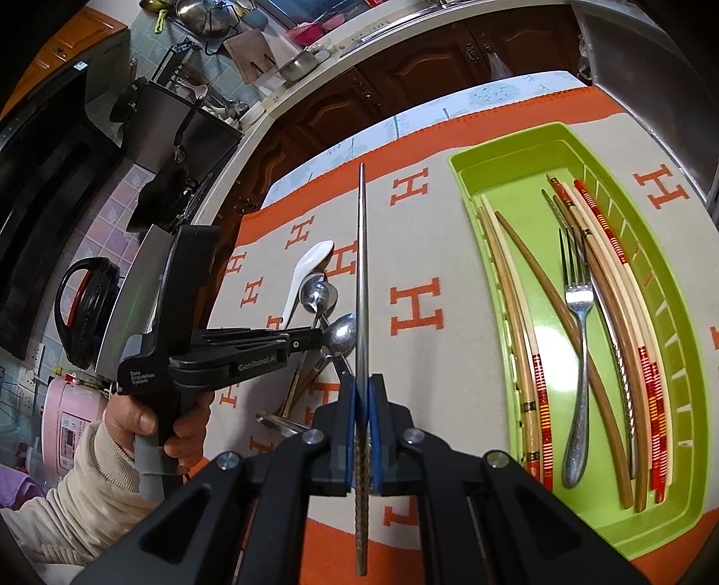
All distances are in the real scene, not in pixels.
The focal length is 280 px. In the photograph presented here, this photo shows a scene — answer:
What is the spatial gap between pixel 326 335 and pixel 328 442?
0.18 metres

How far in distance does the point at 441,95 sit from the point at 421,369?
879mm

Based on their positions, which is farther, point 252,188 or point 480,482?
point 252,188

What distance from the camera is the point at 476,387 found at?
16.6 centimetres

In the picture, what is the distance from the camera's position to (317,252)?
12.20 inches

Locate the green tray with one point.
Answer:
(468, 180)

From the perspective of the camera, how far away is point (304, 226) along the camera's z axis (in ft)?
1.25

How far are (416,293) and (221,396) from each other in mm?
298

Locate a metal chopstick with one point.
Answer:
[362,270]

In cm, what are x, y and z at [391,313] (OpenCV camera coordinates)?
(2.6, 0.3, 23.2)

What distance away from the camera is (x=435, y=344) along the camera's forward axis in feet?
0.65

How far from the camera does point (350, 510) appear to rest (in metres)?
0.17

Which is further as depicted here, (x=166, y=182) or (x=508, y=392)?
(x=166, y=182)

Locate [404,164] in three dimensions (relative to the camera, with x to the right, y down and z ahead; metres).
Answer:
(0.055, -0.185, 0.311)

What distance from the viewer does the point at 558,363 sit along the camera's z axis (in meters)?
0.14

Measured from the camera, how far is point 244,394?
12.11 inches

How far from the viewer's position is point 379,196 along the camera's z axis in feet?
1.01

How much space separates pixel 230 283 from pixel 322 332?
0.949 ft

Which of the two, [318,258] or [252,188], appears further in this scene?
[252,188]
